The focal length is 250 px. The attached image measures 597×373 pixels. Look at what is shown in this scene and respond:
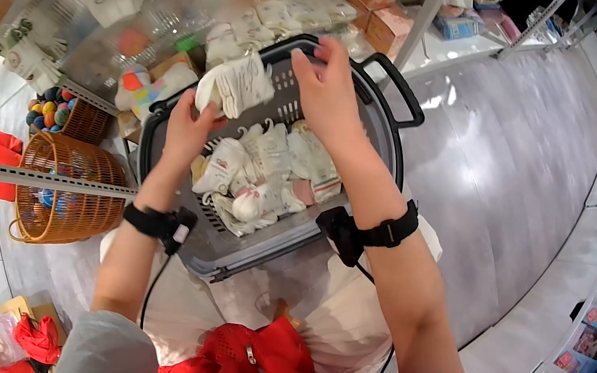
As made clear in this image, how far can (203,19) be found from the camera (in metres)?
0.639

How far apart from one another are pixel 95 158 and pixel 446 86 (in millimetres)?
1306

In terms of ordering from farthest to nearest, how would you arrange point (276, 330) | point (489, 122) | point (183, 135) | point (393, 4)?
point (489, 122) > point (393, 4) > point (276, 330) > point (183, 135)

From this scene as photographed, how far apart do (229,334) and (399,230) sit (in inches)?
11.03

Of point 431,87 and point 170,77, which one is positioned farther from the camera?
point 431,87

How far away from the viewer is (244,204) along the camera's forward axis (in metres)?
0.605

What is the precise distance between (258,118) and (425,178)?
604mm

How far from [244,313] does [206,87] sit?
2.511 feet

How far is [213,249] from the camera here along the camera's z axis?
0.493m

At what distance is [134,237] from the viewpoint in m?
0.247

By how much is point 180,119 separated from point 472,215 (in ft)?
3.187

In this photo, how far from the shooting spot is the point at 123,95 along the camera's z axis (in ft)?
1.656

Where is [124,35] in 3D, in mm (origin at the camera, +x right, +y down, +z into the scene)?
(-451, -416, 442)

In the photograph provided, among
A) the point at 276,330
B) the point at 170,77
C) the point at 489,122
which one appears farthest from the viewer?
the point at 489,122

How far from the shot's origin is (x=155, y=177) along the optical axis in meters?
0.269

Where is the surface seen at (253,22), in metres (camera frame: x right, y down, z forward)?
(-0.103, -0.426, 0.528)

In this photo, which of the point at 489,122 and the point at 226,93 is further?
the point at 489,122

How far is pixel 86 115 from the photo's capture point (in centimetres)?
55.6

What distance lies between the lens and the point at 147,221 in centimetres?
26.4

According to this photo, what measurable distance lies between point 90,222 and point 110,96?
41.3 cm

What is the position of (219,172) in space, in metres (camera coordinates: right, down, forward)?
(-0.210, -0.038, 0.635)

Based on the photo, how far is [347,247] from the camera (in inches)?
10.23
